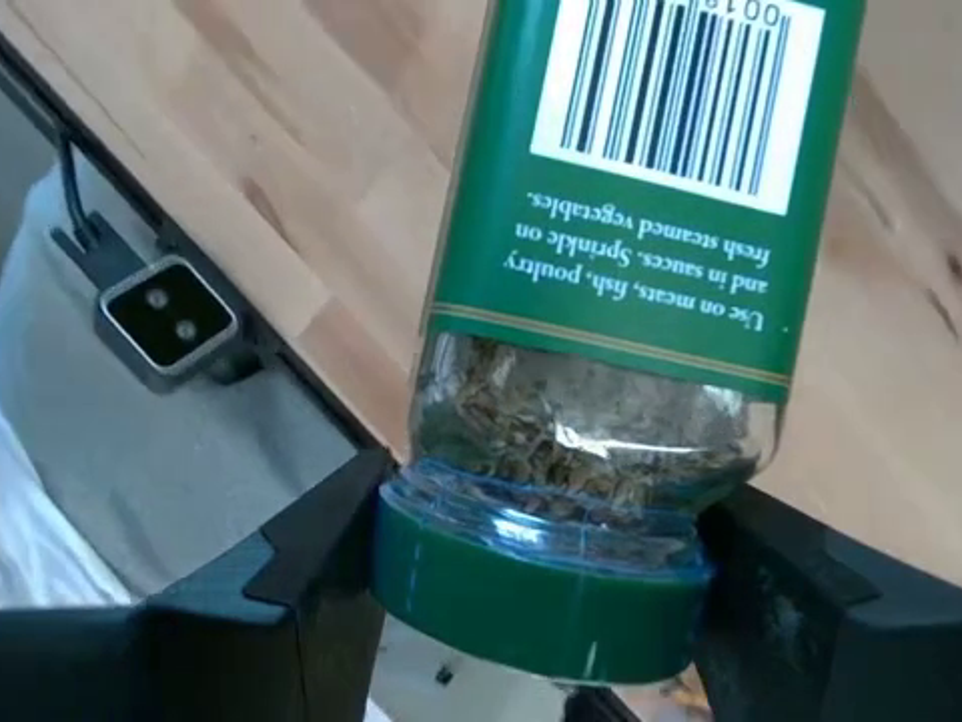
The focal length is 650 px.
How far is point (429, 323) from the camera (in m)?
0.079
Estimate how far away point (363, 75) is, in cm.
19.8
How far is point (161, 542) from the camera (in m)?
0.685
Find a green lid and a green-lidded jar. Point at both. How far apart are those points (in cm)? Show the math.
Green lid: pixel (582, 624), depth ≈ 6.8 cm
Green-lidded jar: pixel (636, 211), depth ≈ 7.0 cm
Offset in the image plane ≈ 4.4 cm
Depth offset = 7.0 − 6.8 = 0.2 cm
Total distance = √(offset in the image plane² + depth offset²) = √(4.4² + 0.2²) = 4.4 cm
